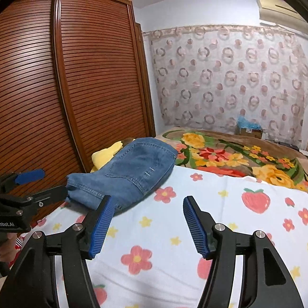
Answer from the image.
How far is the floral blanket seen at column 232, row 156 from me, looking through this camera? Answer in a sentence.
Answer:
Looking through the camera, the floral blanket seen at column 232, row 156 is about 100.6 centimetres away.
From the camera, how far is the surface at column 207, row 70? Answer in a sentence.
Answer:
The distance from the camera to the surface at column 207, row 70 is 174.8 centimetres.
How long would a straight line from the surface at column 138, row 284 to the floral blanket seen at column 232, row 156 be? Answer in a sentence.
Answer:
The surface at column 138, row 284 and the floral blanket seen at column 232, row 156 are 103.0 centimetres apart.
